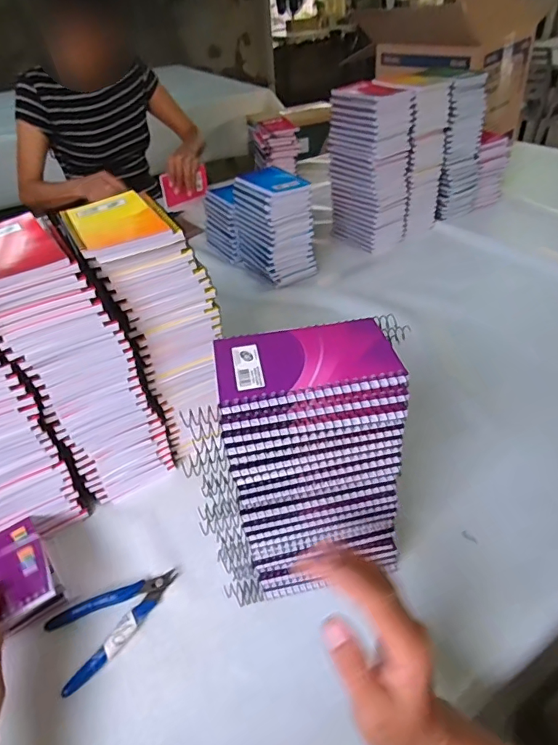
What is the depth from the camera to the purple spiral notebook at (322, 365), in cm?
34.8
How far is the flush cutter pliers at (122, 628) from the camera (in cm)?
43.6
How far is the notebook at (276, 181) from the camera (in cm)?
85.8
